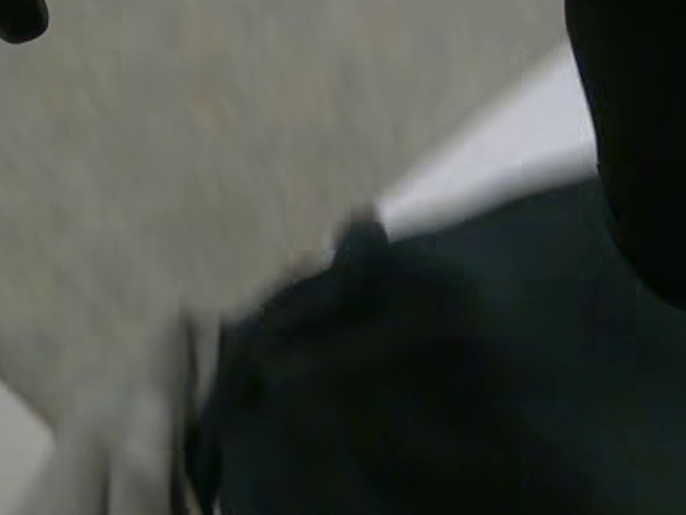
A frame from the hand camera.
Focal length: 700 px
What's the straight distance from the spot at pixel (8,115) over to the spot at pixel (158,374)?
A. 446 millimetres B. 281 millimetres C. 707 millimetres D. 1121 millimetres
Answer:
B. 281 millimetres
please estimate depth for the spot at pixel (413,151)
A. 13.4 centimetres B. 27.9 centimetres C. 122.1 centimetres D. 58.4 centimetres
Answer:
D. 58.4 centimetres
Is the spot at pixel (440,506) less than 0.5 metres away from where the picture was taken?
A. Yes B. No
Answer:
A. Yes
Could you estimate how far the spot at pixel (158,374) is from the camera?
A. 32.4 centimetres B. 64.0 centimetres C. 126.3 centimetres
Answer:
A. 32.4 centimetres
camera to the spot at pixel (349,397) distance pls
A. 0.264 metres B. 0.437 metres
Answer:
A. 0.264 metres
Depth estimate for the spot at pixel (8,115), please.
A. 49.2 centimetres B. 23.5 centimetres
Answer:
A. 49.2 centimetres
